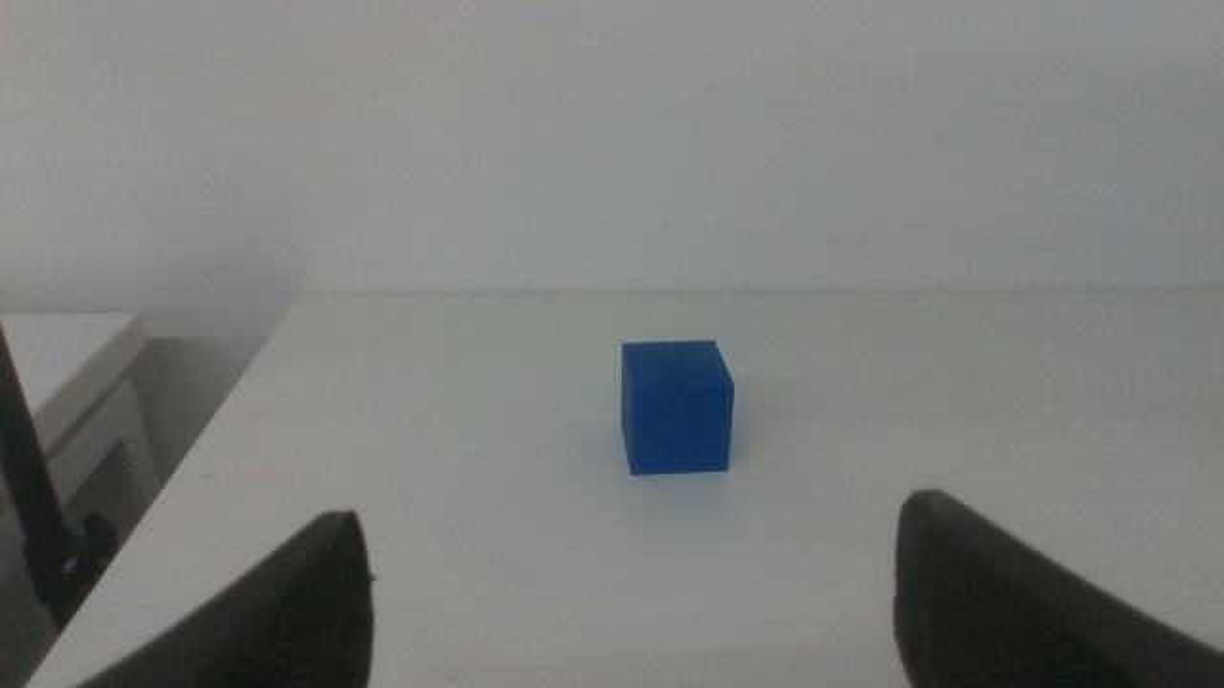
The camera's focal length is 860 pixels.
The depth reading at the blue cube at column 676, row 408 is 41.6 centimeters.
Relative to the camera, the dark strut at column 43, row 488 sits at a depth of 46.3 centimeters.
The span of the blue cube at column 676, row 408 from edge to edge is 5.4 centimeters.
